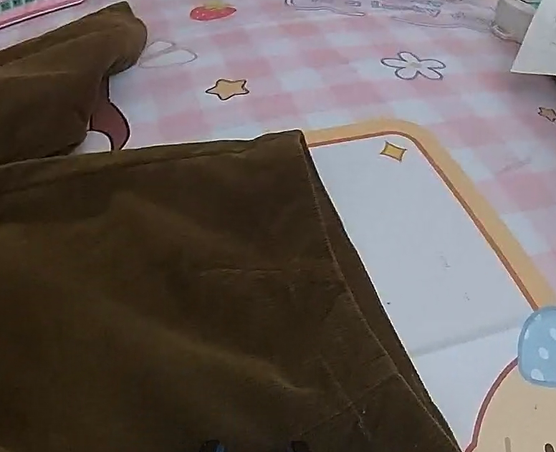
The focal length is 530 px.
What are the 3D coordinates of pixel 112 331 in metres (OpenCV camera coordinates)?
(-0.059, 0.036, 0.181)

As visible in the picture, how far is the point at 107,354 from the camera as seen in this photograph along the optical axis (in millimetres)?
175

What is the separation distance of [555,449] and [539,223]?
11.6 cm

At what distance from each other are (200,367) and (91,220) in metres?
0.097

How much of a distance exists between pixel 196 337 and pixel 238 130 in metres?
0.141

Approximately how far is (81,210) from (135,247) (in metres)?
0.038

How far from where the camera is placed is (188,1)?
44.4 cm

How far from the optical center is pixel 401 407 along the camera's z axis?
144 millimetres

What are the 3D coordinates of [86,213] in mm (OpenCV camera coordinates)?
(-84, -7, 226)

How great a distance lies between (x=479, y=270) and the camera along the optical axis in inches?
8.54

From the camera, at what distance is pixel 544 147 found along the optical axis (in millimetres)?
284

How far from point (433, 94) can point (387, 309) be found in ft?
0.568

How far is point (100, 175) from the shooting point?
23.8 centimetres

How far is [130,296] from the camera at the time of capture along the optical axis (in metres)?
0.195

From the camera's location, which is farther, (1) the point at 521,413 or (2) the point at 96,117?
(2) the point at 96,117

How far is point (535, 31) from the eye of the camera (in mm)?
328

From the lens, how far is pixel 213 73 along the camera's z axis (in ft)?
1.111

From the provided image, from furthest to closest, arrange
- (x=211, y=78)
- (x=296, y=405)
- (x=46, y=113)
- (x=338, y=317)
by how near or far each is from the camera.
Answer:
(x=211, y=78), (x=46, y=113), (x=338, y=317), (x=296, y=405)

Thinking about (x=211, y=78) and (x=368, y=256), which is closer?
(x=368, y=256)

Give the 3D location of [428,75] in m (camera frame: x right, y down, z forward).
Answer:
(0.099, -0.102, 0.338)

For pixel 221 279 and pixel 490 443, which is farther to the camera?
pixel 221 279

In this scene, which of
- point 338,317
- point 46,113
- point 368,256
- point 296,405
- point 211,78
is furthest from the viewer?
point 211,78

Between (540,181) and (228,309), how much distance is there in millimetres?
181
